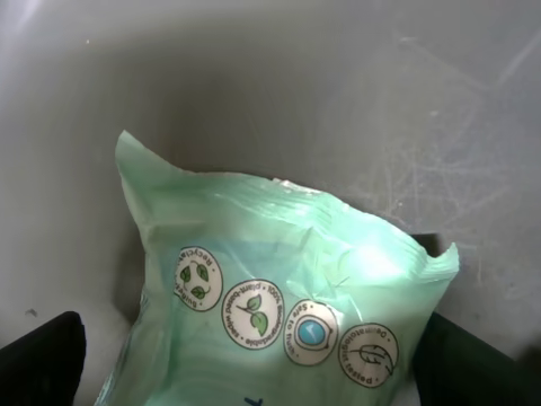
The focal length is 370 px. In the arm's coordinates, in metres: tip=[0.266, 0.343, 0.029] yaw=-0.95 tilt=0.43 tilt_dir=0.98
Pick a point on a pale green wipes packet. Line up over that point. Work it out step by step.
Pale green wipes packet: at (276, 294)
Where the gripper would land: (241, 333)
Gap right in the picture ≈ 0.009 m
Gap up in the picture ≈ 0.012 m
Picture right, in the arm's axes = (cos(yaw), sin(yaw)) = (cos(-0.95), sin(-0.95)) = (0.582, -0.813)
Picture up, in the arm's axes = (-sin(yaw), cos(yaw)) = (0.813, 0.582)
Move = gap right × picture right + gap up × picture up = 0.009 × (0.582, -0.813) + 0.012 × (0.813, 0.582) = (0.015, 0.000) m
New position = tip + move = (0.266, 0.343) + (0.015, 0.000) = (0.281, 0.343) m
Distance to move = √(0.015² + 0.000²) = 0.015 m
Lined up to begin with (within 0.02 m)? 0.015 < 0.02, so yes
